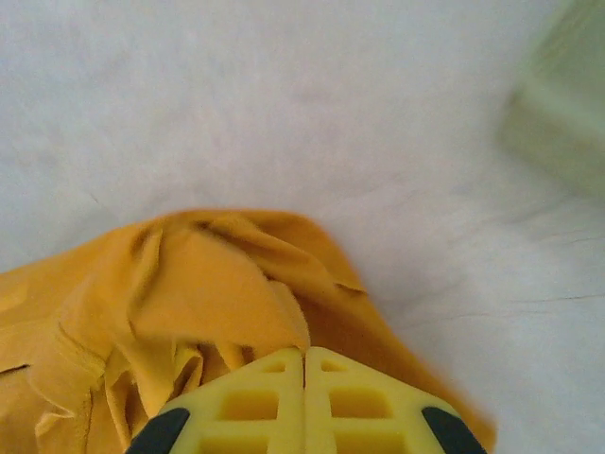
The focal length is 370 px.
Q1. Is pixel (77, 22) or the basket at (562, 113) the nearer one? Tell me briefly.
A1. The basket at (562, 113).

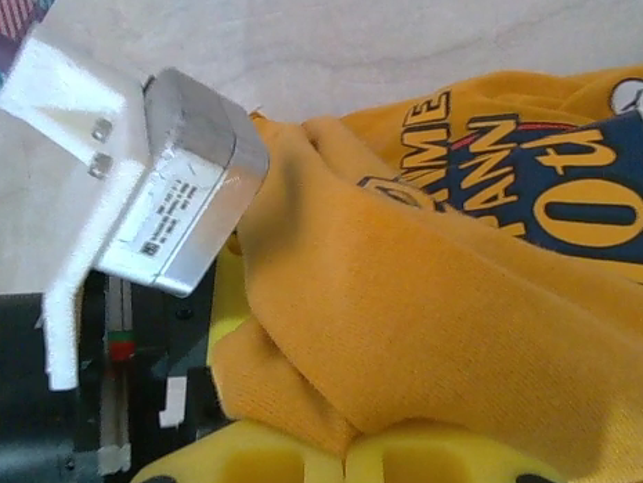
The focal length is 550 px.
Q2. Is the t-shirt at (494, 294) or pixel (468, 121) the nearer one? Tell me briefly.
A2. The t-shirt at (494, 294).

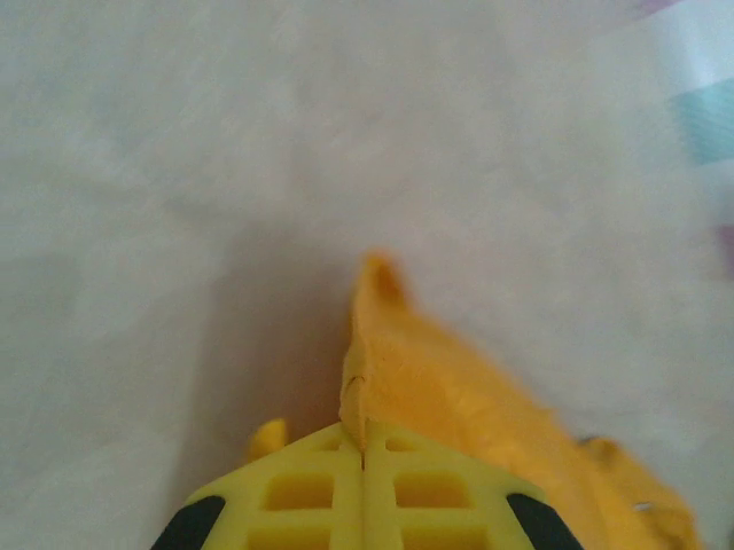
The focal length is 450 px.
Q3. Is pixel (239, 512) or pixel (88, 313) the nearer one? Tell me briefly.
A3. Pixel (239, 512).

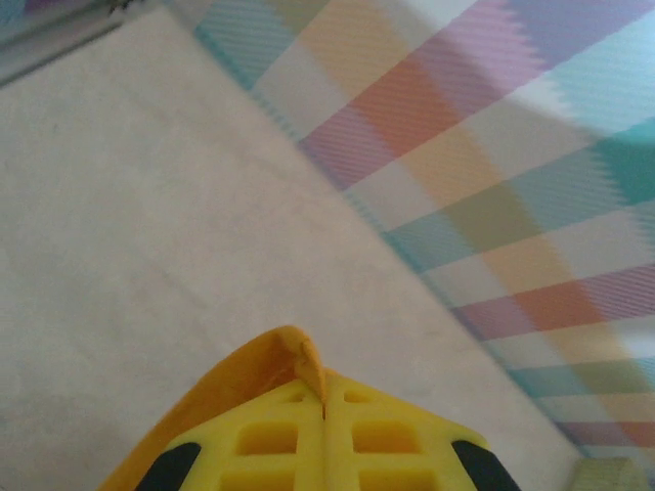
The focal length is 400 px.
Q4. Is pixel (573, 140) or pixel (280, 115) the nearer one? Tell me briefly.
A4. Pixel (573, 140).

